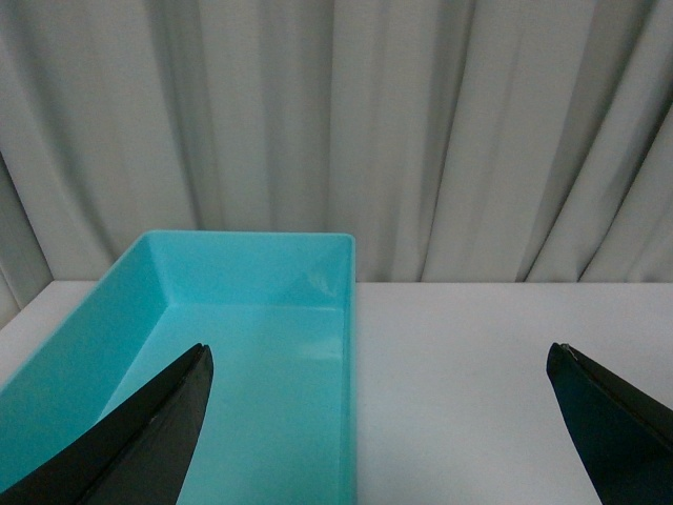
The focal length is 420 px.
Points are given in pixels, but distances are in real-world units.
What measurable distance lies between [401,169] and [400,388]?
0.784 ft

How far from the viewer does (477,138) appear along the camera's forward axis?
447 millimetres

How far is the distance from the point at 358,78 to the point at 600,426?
1.306ft

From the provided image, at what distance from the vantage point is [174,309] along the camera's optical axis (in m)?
0.510

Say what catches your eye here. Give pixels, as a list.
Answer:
- teal bin [253,283]

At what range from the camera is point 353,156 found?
1.525 feet

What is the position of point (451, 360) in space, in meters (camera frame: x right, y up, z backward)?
(0.125, -0.110, -0.452)

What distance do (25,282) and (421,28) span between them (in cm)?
54.6

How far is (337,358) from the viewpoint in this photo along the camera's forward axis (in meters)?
0.446

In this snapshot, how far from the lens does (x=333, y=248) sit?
0.471 meters

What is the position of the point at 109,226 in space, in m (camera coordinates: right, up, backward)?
(-0.285, 0.040, -0.525)

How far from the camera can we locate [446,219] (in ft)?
1.677

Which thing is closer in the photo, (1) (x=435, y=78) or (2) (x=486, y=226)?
(1) (x=435, y=78)

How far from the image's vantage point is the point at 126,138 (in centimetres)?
44.4

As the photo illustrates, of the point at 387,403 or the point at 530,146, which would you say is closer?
the point at 387,403

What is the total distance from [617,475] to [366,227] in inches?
17.81

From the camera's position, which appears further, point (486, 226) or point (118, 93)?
point (486, 226)

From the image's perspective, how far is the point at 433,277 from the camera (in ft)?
1.877
